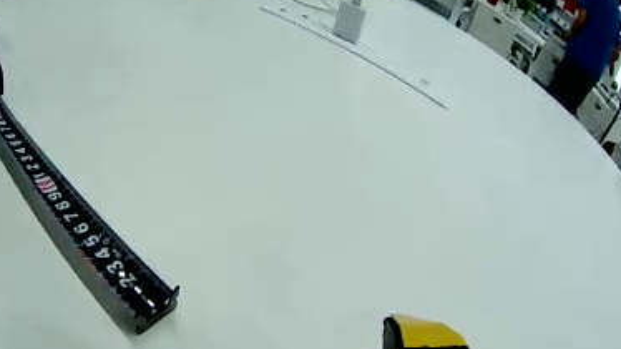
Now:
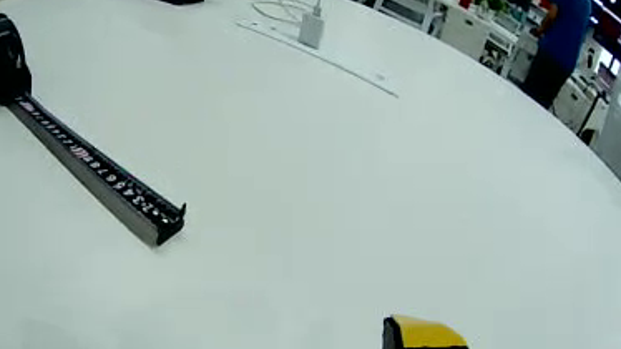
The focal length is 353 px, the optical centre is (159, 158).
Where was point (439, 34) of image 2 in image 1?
[468, 29]
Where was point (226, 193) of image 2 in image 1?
[240, 249]
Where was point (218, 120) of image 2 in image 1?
[236, 135]
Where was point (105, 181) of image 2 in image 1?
[72, 231]
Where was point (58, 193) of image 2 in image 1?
[15, 238]
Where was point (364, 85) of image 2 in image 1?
[409, 92]
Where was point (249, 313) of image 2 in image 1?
out of view
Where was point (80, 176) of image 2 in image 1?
[44, 216]
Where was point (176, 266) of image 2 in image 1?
out of view
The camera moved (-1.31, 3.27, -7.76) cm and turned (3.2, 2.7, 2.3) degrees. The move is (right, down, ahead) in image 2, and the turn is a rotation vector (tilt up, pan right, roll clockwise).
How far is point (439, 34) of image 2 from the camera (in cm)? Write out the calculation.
Match in image 1: (468, 29)
Lens distortion: too large to triangulate
Depth by eye ≈ 220.5 cm
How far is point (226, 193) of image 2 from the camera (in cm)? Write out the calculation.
Match in image 1: (240, 249)
Lens distortion: small
Without the rotation = (240, 249) rotated by (-3.2, -2.7, -2.3) degrees = (228, 266)
Disparity in y = 266 - 193 = 73 px
Pixels from centre = 266 - 158 = 108 px
Depth = (focal length · move down - pixels from centre · move ahead) / disparity = (353 · 3.27 - 108 · (-7.76)) / 73 = (1154.31 - (-838.08)) / 73 = 1992.39 / 73 = 27.3 cm
